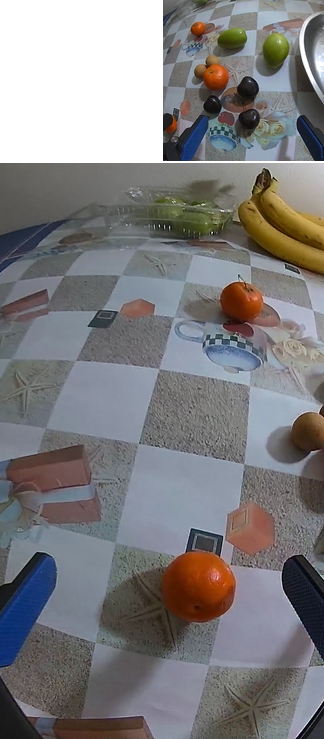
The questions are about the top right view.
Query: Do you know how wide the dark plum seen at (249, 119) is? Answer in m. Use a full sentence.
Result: The real width of the dark plum seen at (249, 119) is roughly 0.026 meters.
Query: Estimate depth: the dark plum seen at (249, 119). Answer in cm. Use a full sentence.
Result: The dark plum seen at (249, 119) is at a depth of 13.2 centimeters.
